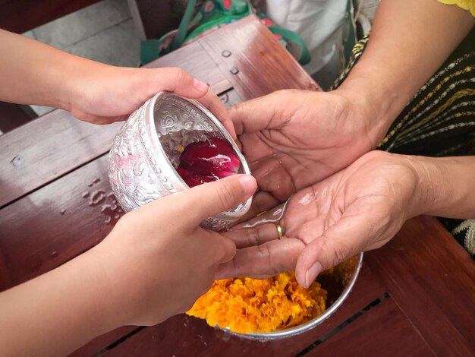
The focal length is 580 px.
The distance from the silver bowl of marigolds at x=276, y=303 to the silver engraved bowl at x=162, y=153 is 18.7 cm.
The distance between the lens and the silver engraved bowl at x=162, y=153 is 42.1 cm.
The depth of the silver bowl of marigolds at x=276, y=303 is 52.0 cm.
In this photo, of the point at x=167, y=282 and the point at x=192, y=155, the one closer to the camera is the point at x=167, y=282.
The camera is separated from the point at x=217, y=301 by 52.1 cm.
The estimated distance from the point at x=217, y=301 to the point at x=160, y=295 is 9.4 cm.
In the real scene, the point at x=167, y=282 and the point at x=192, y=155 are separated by 12.1 cm, point to point.
